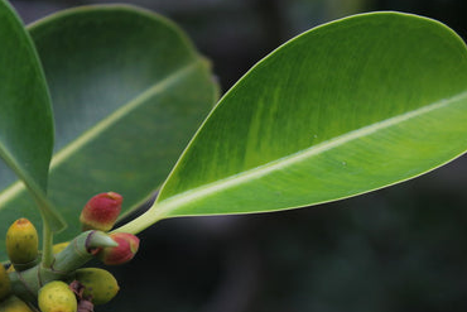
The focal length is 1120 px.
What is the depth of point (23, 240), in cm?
25.9
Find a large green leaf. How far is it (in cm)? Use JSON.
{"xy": [333, 119], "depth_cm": 27.7}
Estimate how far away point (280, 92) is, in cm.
27.6
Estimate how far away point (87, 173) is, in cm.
33.9
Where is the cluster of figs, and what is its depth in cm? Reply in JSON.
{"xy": [54, 291], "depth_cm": 25.1}
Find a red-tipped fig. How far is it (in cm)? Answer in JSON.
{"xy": [101, 211], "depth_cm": 26.1}
